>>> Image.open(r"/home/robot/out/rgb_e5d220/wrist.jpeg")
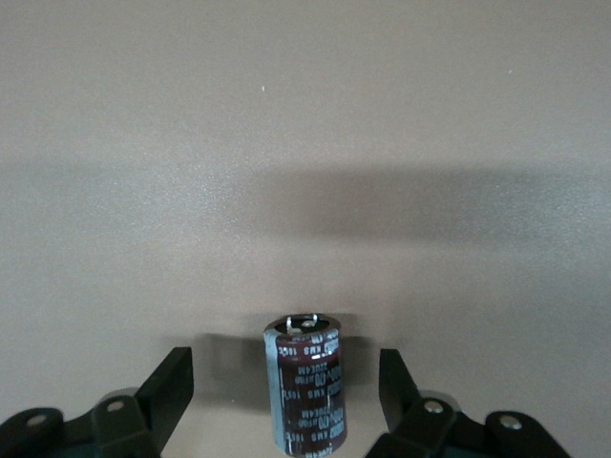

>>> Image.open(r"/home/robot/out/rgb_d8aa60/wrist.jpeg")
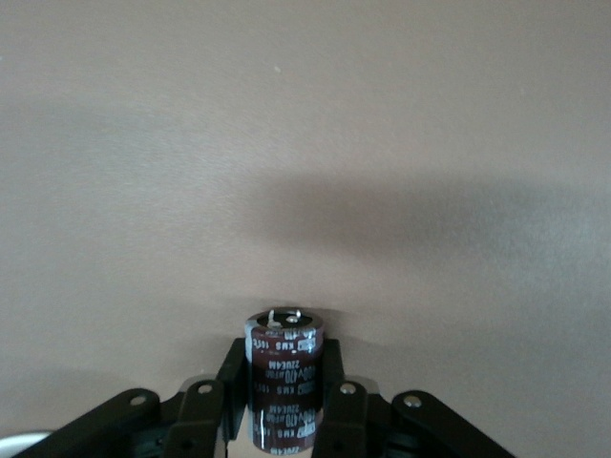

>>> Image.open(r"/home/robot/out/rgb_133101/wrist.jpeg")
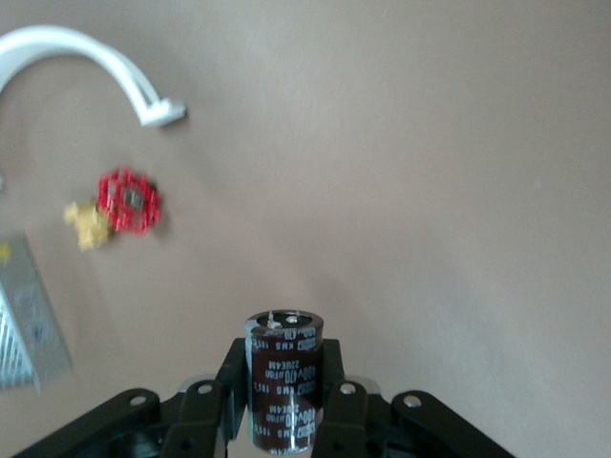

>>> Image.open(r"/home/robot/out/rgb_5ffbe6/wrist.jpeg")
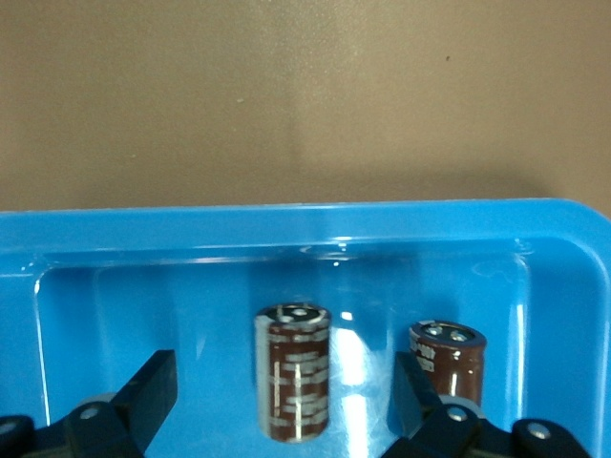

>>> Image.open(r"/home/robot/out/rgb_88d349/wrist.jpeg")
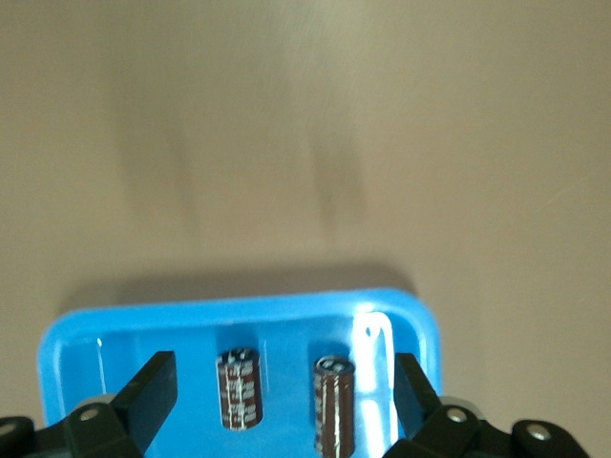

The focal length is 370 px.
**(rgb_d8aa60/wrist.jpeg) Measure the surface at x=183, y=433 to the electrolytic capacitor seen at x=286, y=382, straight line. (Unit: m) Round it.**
0.05

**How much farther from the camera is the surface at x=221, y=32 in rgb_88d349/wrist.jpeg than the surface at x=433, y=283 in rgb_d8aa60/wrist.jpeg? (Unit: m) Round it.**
0.10

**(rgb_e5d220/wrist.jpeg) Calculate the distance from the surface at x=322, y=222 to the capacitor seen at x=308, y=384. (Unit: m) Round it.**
0.06

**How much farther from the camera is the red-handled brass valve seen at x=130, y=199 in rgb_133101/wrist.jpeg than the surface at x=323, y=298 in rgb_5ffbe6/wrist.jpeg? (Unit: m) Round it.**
0.11

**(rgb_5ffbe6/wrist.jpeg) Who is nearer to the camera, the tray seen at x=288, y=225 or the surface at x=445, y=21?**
tray seen at x=288, y=225

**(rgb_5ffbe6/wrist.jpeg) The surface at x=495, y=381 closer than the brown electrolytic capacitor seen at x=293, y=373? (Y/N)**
N

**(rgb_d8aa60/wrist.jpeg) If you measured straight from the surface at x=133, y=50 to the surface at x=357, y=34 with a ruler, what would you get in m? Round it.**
0.09

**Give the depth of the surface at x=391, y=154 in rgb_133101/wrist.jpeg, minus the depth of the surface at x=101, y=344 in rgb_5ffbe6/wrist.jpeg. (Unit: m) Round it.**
0.13

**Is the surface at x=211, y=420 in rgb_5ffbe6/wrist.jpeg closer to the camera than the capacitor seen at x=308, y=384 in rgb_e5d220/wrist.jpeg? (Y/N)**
N

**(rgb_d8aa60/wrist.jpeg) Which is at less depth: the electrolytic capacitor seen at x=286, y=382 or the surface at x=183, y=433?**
surface at x=183, y=433

